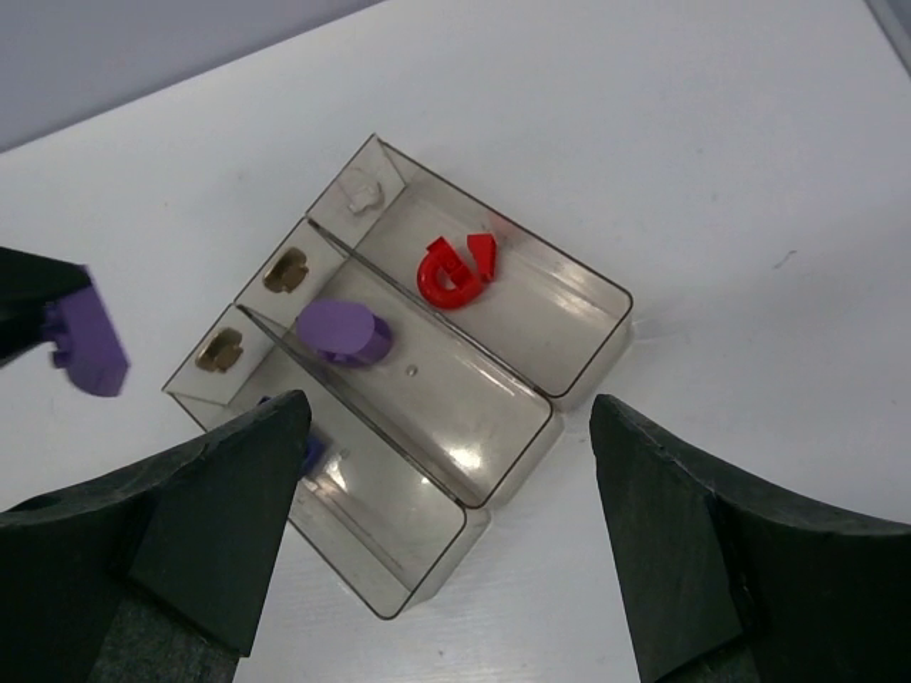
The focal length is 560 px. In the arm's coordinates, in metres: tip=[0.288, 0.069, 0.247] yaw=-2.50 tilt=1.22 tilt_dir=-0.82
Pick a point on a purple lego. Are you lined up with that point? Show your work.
Purple lego: at (90, 355)
Spot straight below the gripper: (568, 479)
Offset right in the image ≈ -0.203 m
Offset up in the image ≈ 0.048 m
Image right, in the arm's axes = (cos(yaw), sin(yaw)) = (cos(-2.50), sin(-2.50)) = (-0.801, -0.598)
Image up, in the arm's axes = (-sin(yaw), cos(yaw)) = (0.598, -0.801)
Move = offset right · image right + offset up · image up = -0.203 · (-0.801, -0.598) + 0.048 · (0.598, -0.801) = (0.191, 0.083) m
Target = tip + move = (0.288, 0.069) + (0.191, 0.083) = (0.479, 0.152) m
Distance to move = √(0.191² + 0.083²) = 0.208 m
Lined up (within 0.02 m)? 0.208 ≥ 0.02, so no
